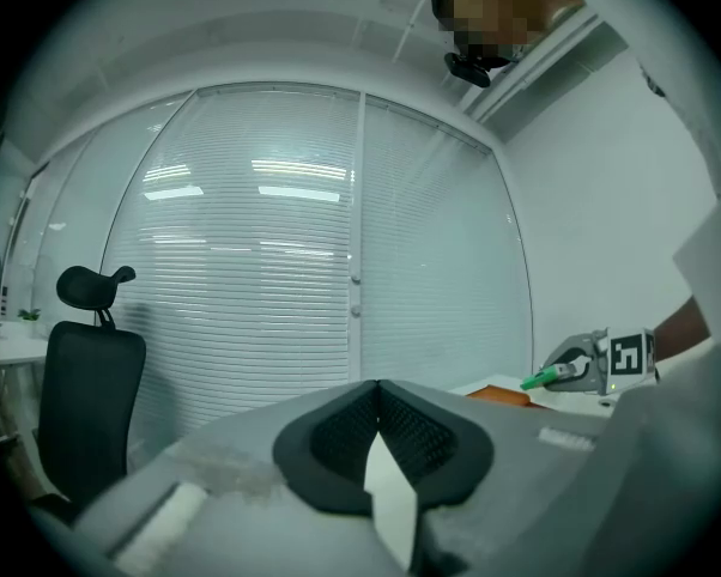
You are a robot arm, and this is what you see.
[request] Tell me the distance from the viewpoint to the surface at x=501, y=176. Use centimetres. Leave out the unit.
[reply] 93.0
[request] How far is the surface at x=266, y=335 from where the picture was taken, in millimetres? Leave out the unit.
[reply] 519
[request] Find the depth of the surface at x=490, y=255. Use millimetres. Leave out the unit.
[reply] 781
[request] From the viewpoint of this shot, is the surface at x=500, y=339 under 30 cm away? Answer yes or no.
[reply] no
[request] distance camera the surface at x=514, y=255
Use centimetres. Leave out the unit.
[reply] 83.5
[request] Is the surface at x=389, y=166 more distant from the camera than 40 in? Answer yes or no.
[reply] no
